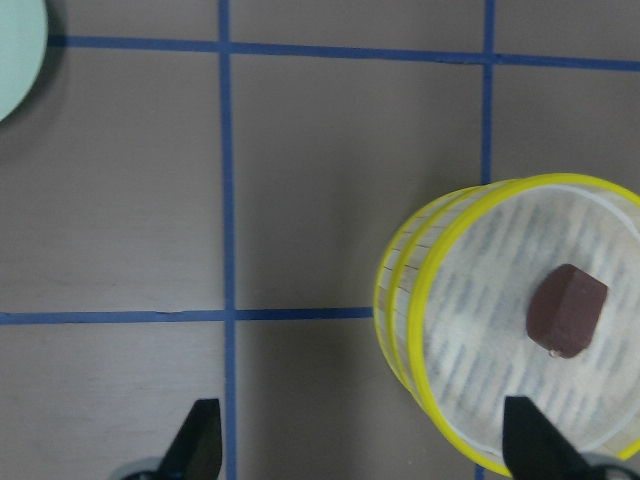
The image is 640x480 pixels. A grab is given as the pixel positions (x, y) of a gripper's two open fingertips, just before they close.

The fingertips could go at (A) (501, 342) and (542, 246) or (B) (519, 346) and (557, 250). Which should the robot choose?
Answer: B

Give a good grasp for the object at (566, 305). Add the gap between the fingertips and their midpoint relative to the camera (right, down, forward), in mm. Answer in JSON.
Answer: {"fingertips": [[555, 252], [556, 358]], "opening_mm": 81, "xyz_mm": [176, 51, 351]}

